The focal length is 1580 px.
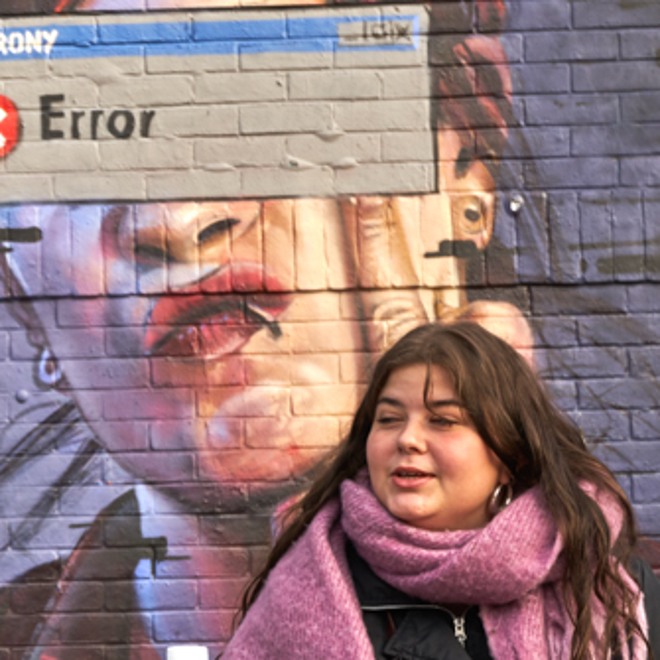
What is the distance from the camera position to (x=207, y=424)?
4817 mm

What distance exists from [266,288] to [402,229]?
451 mm

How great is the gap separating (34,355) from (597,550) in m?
2.67

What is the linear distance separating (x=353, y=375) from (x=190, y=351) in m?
0.50

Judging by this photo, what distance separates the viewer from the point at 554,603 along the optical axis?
2541 millimetres

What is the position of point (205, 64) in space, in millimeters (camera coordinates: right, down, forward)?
(-384, -810, 4966)

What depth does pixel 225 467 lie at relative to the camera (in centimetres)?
481

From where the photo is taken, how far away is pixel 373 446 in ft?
9.01

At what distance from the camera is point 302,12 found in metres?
5.00

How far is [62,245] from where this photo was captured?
4.88 metres

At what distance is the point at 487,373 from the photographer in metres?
2.72

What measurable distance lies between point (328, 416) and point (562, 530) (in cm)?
230

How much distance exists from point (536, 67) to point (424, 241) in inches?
25.1

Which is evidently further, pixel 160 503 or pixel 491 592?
pixel 160 503

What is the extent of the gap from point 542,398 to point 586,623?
0.44 meters

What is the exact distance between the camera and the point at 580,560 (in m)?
2.53

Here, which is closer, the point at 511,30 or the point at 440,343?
the point at 440,343

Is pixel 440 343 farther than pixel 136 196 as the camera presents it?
No

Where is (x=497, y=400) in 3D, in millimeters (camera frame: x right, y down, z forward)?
(282, 121, 2694)

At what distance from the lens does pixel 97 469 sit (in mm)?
4793

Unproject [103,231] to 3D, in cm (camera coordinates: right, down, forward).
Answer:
(-70, -30, 489)
